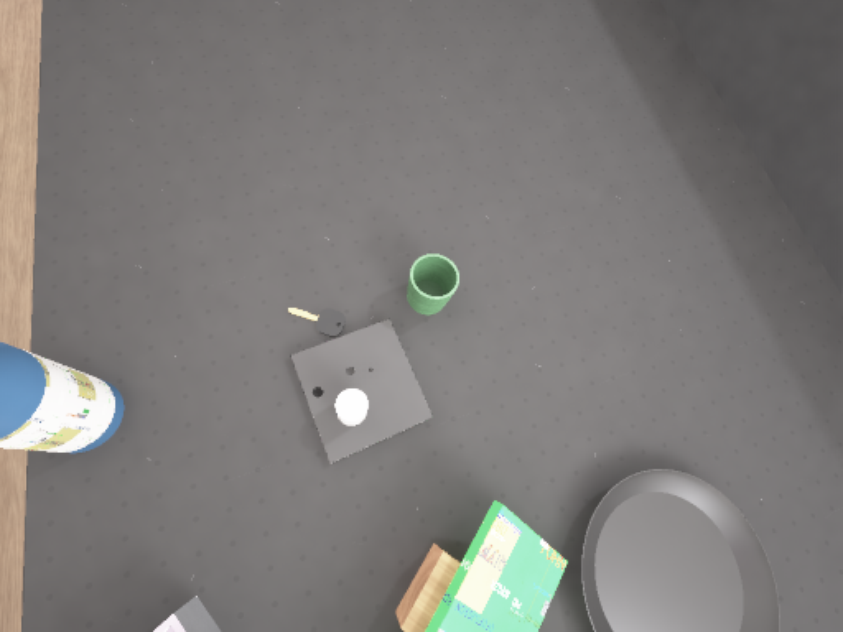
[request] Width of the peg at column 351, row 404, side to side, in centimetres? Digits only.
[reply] 3
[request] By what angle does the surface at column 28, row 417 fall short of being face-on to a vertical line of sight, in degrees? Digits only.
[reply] 90
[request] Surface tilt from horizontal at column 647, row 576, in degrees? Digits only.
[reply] 0
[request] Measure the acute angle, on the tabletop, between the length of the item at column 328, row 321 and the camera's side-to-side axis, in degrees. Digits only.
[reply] 16
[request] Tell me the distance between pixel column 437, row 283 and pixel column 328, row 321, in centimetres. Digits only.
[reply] 12
